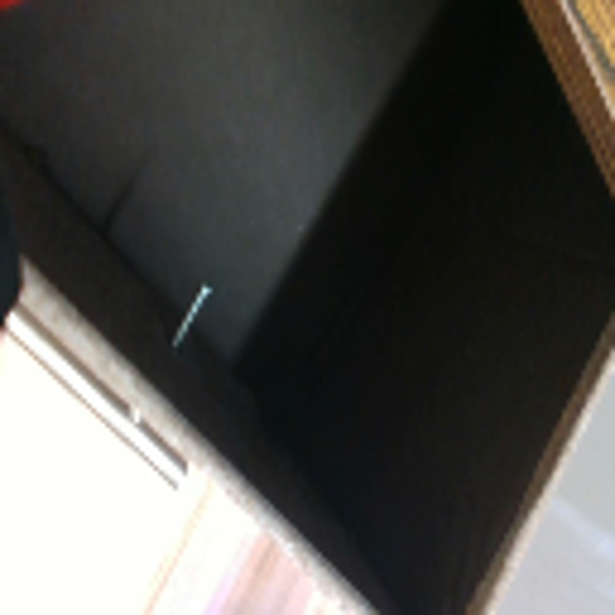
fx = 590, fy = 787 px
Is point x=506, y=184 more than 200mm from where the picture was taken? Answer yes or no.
Yes
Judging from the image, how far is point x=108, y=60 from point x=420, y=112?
Around 204mm
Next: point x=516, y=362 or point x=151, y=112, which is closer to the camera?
Point x=516, y=362
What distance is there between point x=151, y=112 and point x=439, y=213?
Around 183mm
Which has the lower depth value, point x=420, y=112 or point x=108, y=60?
Point x=108, y=60
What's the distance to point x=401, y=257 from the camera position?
Around 389mm
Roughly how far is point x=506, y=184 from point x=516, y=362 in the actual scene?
Around 101mm
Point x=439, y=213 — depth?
Around 381mm
